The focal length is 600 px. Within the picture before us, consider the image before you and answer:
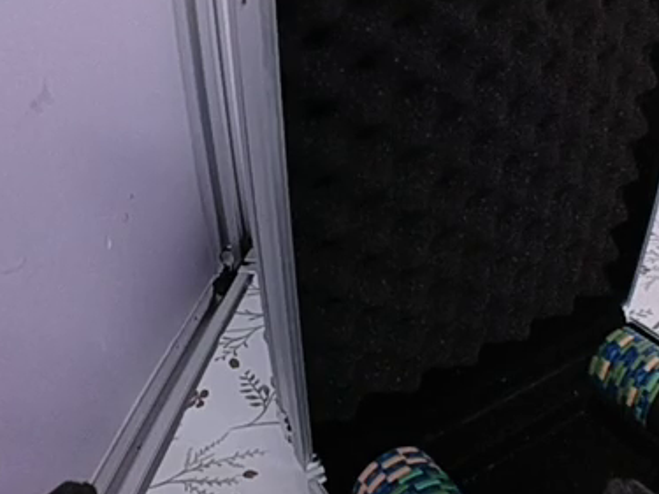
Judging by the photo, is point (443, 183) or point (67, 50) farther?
point (67, 50)

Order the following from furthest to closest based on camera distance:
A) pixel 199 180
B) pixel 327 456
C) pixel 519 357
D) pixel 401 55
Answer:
pixel 199 180, pixel 519 357, pixel 327 456, pixel 401 55

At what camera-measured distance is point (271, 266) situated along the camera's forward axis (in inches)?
7.46

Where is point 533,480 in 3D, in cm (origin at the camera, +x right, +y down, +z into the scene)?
(9.0, 10.5, 24.4)

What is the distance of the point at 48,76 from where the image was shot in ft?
0.943

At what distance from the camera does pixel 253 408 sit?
333 mm

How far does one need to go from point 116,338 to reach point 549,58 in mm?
299

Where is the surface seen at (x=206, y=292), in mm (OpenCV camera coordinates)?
(-101, 38, 483)

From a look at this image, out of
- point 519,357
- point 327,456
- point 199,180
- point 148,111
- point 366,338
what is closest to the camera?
point 366,338

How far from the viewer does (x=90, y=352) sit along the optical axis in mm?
334

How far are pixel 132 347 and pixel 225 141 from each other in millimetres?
199

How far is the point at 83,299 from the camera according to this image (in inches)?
12.98

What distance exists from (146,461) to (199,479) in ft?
0.111

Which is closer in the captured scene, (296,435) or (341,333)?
(341,333)

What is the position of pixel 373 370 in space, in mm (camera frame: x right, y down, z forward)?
(17, 49, 234)

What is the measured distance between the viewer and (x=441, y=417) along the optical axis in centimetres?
26.0

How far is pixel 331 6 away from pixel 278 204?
0.188ft

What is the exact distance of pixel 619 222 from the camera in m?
0.268

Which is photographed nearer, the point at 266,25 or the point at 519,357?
the point at 266,25

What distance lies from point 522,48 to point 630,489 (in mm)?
146

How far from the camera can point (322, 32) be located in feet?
0.495

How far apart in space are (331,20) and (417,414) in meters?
0.177

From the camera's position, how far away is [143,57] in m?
0.385
